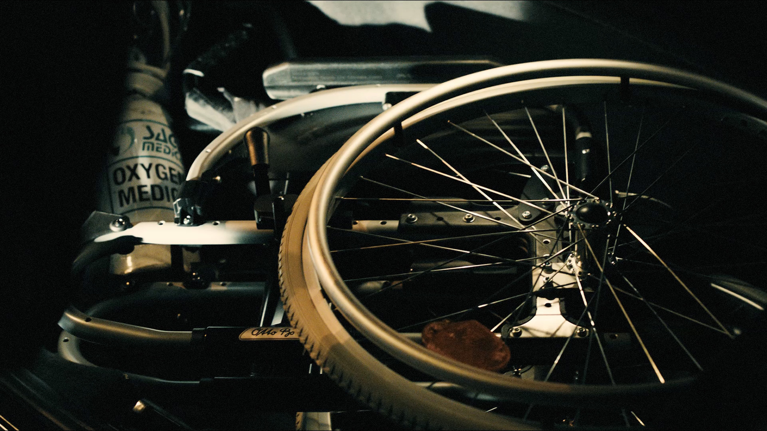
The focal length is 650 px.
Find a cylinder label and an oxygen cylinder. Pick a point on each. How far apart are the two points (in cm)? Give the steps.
Cylinder label: pixel (144, 167), depth ~ 97.6 cm
Oxygen cylinder: pixel (142, 172), depth ~ 97.2 cm
Offset across the image ~ 0.7 cm
Depth offset = 97.6 - 97.2 = 0.4 cm
Total distance = sqrt(offset across the image**2 + depth offset**2) = sqrt(0.7**2 + 0.4**2) = 0.8 cm
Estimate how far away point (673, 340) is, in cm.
67.9
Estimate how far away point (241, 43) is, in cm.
116.8
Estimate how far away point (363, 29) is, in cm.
118.7
